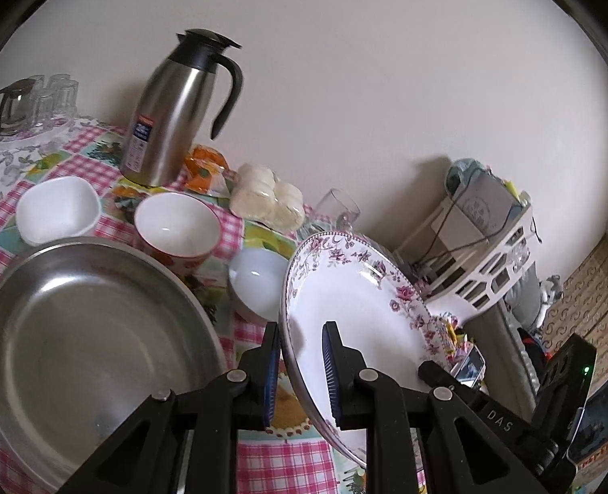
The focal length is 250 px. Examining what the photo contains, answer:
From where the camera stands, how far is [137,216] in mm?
234

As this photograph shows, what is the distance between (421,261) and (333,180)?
540mm

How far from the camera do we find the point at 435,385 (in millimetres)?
156

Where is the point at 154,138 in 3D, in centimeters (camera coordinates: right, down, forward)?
(-22.9, -17.3, 30.7)

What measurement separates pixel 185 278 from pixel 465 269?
0.701 meters

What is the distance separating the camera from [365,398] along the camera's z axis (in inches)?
2.63

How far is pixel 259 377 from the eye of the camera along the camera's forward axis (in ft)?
0.245

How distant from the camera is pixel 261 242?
429mm

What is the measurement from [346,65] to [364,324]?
0.562 meters

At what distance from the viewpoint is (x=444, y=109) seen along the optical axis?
1.811ft

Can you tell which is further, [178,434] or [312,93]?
[312,93]

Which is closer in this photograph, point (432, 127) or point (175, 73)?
point (175, 73)

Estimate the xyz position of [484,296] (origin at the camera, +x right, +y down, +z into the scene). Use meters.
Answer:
(0.663, 0.164, 0.713)

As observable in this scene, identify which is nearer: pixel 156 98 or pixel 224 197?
pixel 156 98

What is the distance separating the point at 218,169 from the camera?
0.443 m

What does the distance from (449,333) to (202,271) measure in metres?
0.646

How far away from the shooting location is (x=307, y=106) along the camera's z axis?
0.515m
